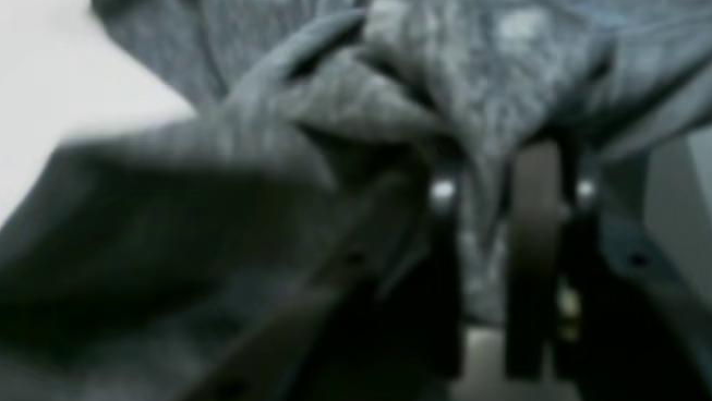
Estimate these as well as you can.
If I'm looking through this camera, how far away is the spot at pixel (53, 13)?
274 mm
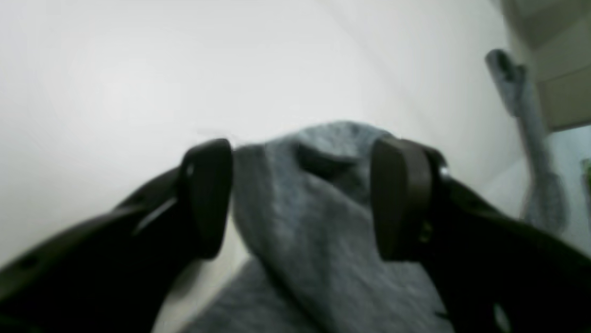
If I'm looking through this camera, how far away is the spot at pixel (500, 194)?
338 mm
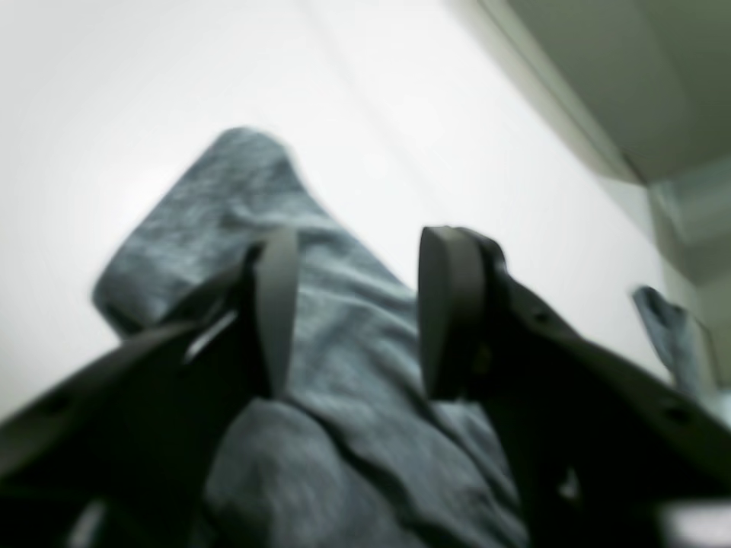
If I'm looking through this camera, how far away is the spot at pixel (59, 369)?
141 mm
